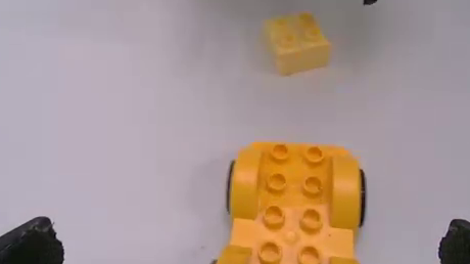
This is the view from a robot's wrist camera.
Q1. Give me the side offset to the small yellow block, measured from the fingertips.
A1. right by 1.4 inches

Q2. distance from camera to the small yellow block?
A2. approximately 9.9 inches

